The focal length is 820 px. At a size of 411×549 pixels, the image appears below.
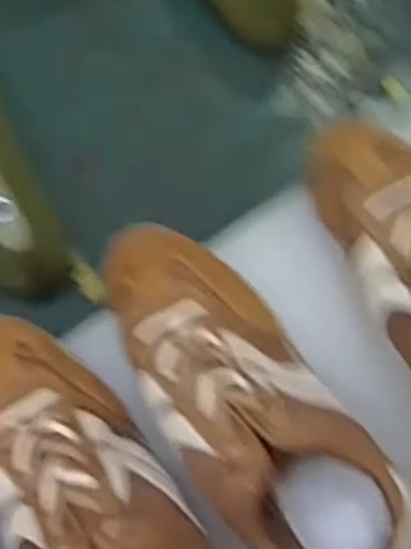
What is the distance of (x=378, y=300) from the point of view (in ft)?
1.611

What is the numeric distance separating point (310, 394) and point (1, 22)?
0.397 metres

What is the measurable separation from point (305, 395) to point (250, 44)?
0.905 ft

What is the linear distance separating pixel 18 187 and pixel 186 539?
0.866 ft

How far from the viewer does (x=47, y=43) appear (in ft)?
2.123

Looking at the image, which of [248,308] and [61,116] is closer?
[248,308]

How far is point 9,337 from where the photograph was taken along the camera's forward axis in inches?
19.38

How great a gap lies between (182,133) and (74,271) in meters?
0.134

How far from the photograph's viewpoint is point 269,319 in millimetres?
512

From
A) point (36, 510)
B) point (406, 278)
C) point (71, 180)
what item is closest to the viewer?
point (36, 510)

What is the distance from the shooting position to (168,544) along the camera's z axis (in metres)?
0.432

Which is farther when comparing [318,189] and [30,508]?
[318,189]

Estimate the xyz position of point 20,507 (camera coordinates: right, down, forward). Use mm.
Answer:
(-99, 124, 447)

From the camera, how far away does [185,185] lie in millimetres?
607

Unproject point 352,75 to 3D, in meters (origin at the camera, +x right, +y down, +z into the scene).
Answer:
(0.114, -0.154, 0.625)

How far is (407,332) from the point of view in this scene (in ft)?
1.561

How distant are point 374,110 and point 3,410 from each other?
348 mm

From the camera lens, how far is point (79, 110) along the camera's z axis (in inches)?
25.10

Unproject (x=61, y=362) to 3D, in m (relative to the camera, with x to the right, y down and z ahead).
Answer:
(-0.086, 0.052, 0.493)

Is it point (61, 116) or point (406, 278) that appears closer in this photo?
point (406, 278)

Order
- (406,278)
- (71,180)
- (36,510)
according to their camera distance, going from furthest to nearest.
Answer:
1. (71,180)
2. (406,278)
3. (36,510)

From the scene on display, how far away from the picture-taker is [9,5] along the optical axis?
2.152ft

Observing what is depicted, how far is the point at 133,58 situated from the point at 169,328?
26.0 cm
